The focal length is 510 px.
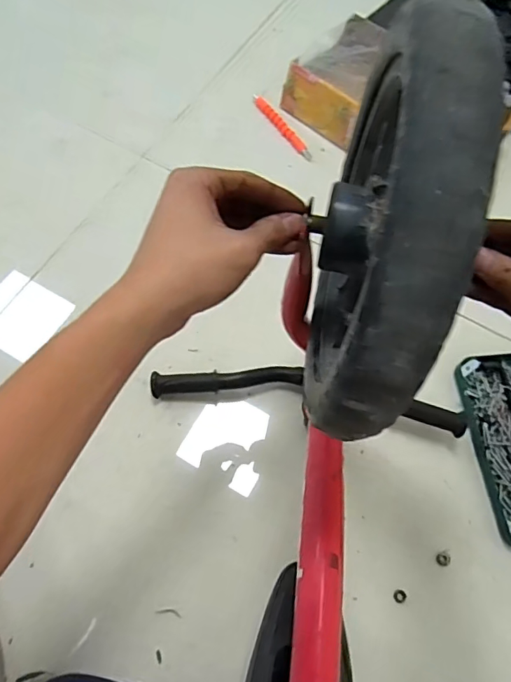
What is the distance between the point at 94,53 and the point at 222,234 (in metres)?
0.915

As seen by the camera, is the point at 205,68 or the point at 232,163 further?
the point at 205,68

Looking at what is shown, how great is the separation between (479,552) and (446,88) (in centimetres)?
59.5

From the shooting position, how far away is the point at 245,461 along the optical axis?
40.42 inches

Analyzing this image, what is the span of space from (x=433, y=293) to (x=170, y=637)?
538 millimetres

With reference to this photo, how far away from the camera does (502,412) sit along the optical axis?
2.255ft

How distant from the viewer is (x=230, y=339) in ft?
2.420

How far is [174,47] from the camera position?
3.401ft

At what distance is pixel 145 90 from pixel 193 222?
2.793 ft

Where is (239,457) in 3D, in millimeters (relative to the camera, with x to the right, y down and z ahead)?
(-32, 236, 1027)

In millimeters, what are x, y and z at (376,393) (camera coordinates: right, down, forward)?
(59, 25, 245)

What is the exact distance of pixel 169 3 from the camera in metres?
1.046

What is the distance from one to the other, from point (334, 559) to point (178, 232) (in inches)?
11.34

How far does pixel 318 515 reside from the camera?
1.409ft

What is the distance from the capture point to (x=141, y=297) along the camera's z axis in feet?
0.904

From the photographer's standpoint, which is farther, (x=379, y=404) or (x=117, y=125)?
(x=117, y=125)

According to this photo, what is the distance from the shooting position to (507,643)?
0.595m

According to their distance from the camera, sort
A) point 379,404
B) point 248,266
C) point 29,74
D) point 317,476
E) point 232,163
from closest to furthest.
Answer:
1. point 379,404
2. point 248,266
3. point 317,476
4. point 232,163
5. point 29,74

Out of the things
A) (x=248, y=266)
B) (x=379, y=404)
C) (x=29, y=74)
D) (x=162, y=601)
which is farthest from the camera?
(x=29, y=74)

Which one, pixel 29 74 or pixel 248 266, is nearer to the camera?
pixel 248 266

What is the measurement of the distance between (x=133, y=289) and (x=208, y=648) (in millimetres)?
473

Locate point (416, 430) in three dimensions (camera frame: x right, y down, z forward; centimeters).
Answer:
(21.8, 12.1, 68.5)

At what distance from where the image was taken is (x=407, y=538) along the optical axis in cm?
63.2
